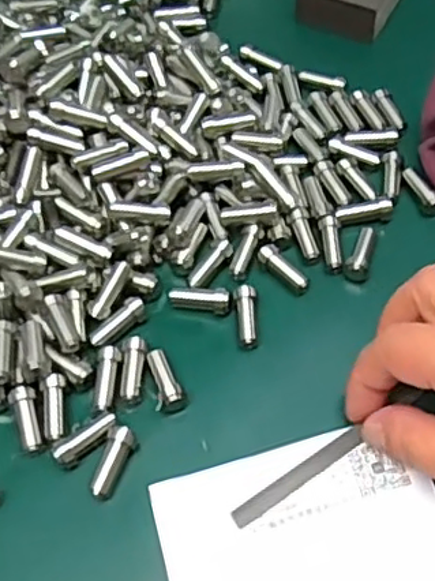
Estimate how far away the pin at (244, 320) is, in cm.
33.4
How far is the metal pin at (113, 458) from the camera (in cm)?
29.7
